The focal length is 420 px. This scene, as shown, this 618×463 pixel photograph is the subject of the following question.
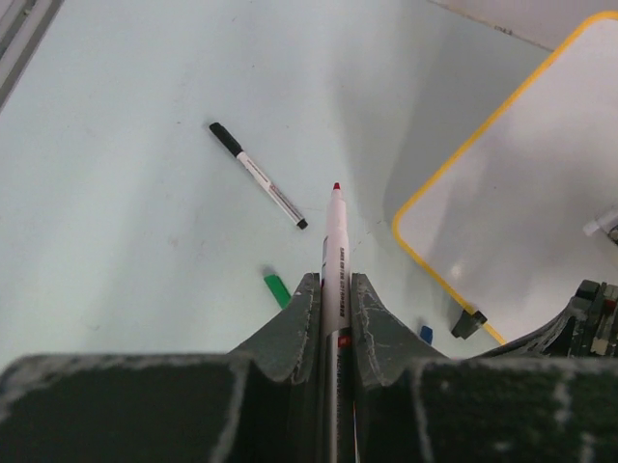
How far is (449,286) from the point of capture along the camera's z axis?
41.2 centimetres

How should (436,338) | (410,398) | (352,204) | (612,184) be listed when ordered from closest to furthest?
1. (410,398)
2. (612,184)
3. (436,338)
4. (352,204)

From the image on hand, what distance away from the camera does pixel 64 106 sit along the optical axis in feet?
1.33

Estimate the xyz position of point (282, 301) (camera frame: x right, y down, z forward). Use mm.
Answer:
(-23, 63, 378)

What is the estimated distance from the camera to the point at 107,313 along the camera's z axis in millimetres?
349

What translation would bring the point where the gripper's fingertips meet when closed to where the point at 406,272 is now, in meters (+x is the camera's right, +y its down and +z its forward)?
(0.092, 0.024, 0.282)

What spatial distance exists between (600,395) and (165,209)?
15.56 inches

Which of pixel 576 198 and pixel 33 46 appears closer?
pixel 576 198

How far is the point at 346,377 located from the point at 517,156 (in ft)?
1.12

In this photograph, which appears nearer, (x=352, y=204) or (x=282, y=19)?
(x=352, y=204)

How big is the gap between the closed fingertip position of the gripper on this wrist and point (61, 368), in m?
0.12

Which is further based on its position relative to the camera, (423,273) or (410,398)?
(423,273)

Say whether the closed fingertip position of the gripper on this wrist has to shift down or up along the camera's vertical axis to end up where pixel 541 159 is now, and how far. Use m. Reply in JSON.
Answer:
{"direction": "up", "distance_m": 0.086}

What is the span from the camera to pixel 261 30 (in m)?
0.51

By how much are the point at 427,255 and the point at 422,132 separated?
0.599ft

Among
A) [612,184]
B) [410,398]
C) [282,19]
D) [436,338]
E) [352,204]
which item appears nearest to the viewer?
[410,398]

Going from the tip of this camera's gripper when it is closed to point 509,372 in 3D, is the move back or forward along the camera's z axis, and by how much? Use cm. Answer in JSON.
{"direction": "back", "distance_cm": 11.6}

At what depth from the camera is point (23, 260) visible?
0.35m

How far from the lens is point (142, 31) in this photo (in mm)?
463

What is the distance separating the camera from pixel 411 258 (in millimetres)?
439

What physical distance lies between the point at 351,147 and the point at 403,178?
0.07 m

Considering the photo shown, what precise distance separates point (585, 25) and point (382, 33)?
0.29 meters

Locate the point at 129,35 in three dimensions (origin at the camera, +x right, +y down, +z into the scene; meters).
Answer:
(-0.189, -0.209, 0.457)

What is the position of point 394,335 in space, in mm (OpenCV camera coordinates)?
(19, 22, 88)

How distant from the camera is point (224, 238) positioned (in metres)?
0.40

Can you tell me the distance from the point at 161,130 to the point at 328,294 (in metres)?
0.36

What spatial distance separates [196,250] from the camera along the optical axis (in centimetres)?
38.6
